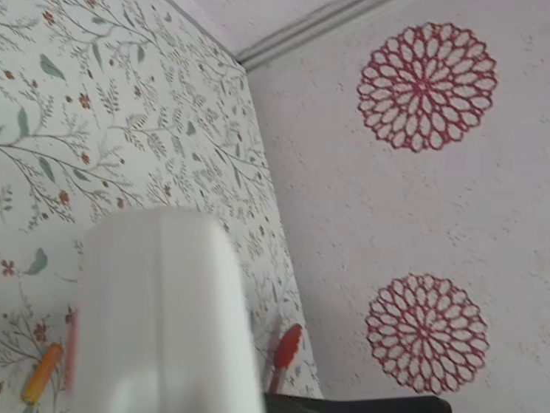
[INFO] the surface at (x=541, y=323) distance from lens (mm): 806
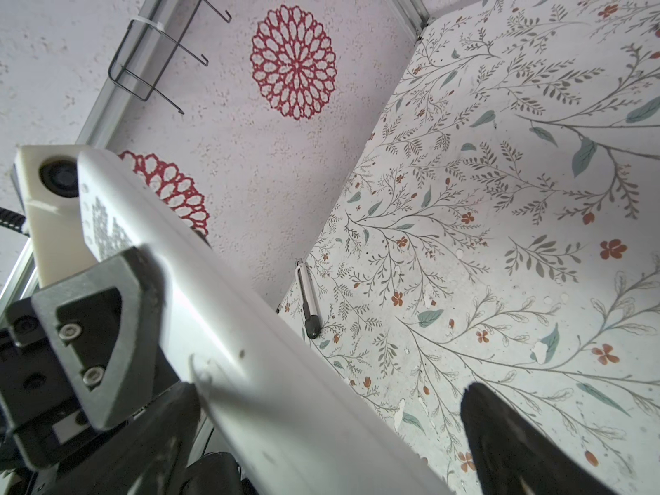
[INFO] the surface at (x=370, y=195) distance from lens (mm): 476
